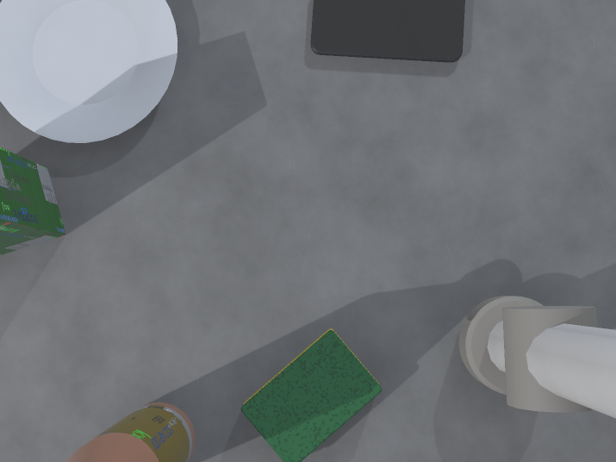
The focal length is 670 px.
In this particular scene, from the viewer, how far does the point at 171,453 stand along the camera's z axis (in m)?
0.511

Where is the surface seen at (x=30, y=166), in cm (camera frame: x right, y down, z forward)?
(-24.5, -5.7, 58.5)

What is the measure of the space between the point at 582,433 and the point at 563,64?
33.9cm

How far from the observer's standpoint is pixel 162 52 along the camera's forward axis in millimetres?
623

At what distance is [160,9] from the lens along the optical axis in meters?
0.625

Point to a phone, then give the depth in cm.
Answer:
(388, 22), 62.7 cm

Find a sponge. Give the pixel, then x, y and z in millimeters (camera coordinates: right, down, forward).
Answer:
(311, 398), at (3, 146, 579)

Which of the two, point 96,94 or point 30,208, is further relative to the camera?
point 96,94

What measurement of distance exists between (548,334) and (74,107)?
0.460 meters

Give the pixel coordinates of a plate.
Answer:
[81,54]

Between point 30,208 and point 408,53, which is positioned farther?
point 408,53

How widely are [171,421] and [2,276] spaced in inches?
8.51

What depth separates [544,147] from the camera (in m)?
0.623

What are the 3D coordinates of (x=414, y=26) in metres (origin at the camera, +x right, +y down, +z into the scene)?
(0.100, -0.191, 0.626)

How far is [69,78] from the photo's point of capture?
631 mm

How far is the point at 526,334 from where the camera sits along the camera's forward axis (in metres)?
0.471

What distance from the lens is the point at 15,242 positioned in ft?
1.917

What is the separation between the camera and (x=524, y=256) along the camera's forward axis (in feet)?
2.016

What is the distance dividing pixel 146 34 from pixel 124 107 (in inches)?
2.89
